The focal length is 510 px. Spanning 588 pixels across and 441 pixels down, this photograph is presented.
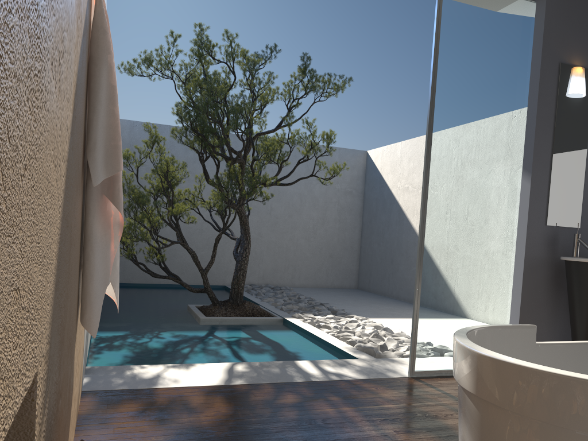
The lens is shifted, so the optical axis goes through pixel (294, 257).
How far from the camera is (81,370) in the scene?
9.25 feet

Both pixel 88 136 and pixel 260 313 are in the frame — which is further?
pixel 260 313

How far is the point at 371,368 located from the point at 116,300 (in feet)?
6.97

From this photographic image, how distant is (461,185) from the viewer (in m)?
3.87

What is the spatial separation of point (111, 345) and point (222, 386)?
5.20 feet

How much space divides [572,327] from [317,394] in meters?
2.03

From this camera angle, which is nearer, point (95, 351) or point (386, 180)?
point (95, 351)

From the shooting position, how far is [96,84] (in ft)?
6.78

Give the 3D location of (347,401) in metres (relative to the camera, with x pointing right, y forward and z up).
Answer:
(0.33, 3.15, -0.89)

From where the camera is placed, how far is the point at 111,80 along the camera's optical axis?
214 cm

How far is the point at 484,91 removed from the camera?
153 inches

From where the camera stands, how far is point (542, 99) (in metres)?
3.94

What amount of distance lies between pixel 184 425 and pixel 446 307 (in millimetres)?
2218

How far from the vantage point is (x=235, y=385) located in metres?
3.34

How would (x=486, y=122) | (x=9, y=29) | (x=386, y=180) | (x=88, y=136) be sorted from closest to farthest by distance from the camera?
(x=9, y=29)
(x=88, y=136)
(x=486, y=122)
(x=386, y=180)

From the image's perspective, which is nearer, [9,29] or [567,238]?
[9,29]

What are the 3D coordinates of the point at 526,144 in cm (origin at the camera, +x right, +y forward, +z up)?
(183, 401, 89)

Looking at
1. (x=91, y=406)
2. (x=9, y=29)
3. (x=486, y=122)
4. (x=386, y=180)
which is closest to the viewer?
(x=9, y=29)

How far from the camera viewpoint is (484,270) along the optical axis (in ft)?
13.1

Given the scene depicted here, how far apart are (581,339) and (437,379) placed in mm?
1071

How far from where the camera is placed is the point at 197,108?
525 cm

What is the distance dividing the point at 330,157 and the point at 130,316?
539 centimetres

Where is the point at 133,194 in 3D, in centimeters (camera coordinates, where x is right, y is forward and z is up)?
(-155, 489, 61)
